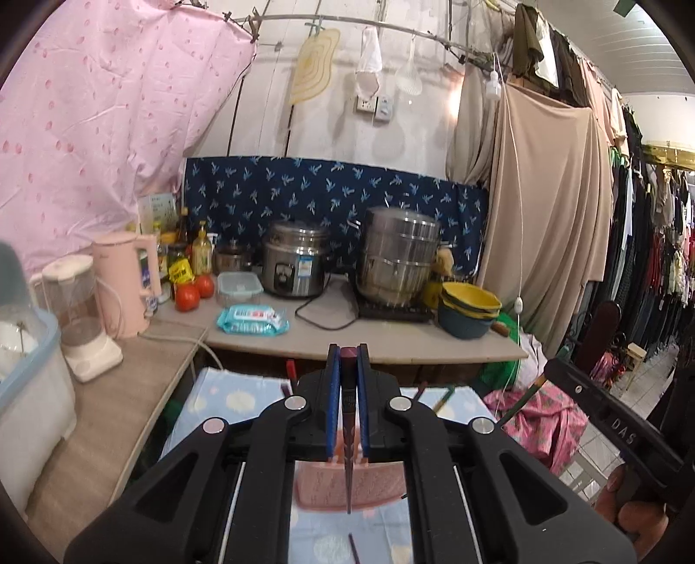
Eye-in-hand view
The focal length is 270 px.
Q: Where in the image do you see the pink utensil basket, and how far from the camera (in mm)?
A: [378, 486], 282 mm
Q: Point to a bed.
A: can't see any bed
